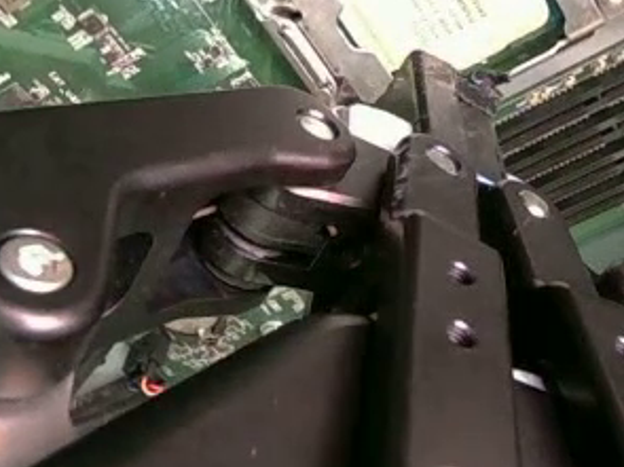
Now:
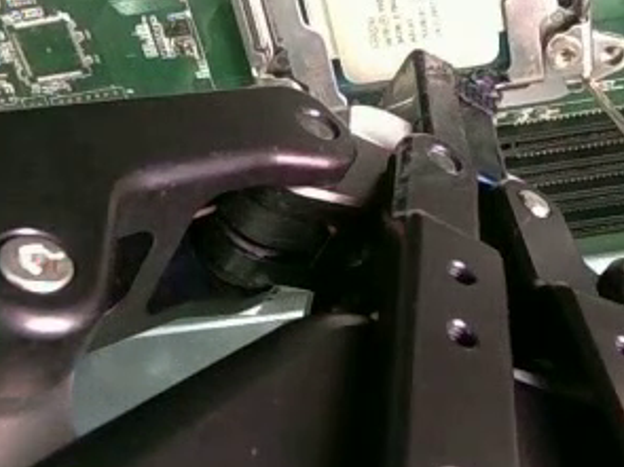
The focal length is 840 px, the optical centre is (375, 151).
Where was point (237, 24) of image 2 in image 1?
[294, 68]
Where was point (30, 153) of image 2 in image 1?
on the gripper
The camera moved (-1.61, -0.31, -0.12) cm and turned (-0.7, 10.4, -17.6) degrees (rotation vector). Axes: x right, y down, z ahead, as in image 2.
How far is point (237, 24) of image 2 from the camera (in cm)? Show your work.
Match in image 1: (294, 68)
Lens distortion: small
Without the rotation = (294, 68) rotated by (0.7, -10.4, 17.6) degrees = (170, 10)
Disparity in x = 170 - 237 = -67 px
Pixels from centre = 170 - 375 = -205 px
Depth = (focal length * move right - pixels from centre * move ahead) / disparity = (840 * (-1.61) - (-205) * (-0.12)) / (-67) = (-1352.4 - 24.6) / (-67) = -1377 / (-67) = 20.6 cm
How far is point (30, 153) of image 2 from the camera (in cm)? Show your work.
Match in image 1: it moves with the camera, so can't triangulate
Depth by eye ≈ 8.3 cm
